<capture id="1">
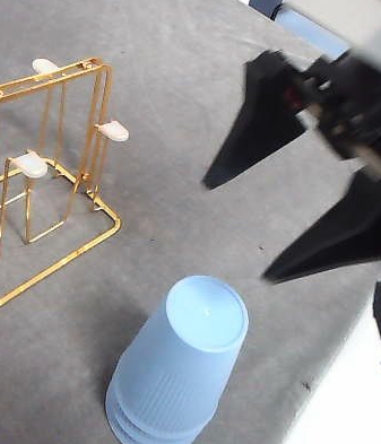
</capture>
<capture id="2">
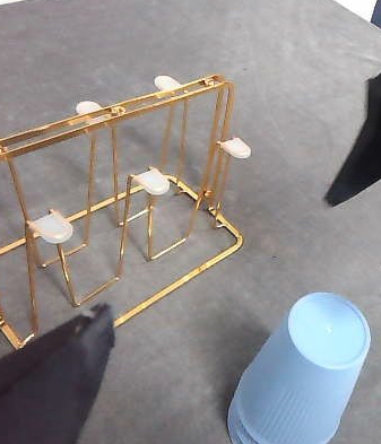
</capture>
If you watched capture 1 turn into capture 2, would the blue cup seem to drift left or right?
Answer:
right
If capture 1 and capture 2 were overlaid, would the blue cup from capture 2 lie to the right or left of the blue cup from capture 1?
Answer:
right
